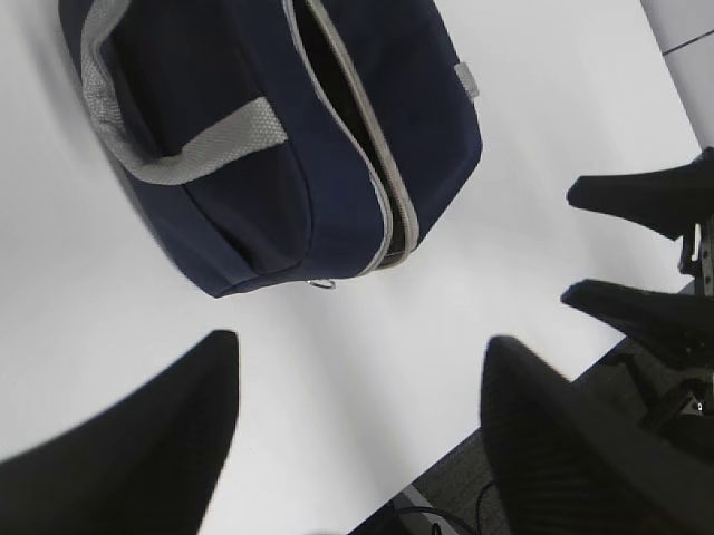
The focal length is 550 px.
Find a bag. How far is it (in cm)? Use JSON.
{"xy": [293, 139], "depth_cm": 21.0}
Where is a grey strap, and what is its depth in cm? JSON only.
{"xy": [251, 128], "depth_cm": 20.9}
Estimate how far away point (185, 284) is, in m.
0.371
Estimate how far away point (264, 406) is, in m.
0.392
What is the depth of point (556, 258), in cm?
54.6
